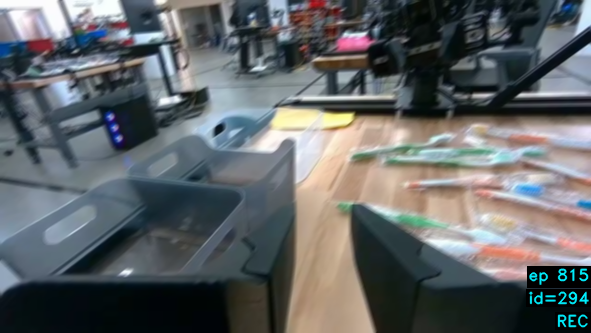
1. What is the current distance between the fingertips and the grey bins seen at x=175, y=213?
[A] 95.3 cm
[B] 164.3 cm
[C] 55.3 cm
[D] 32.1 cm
D
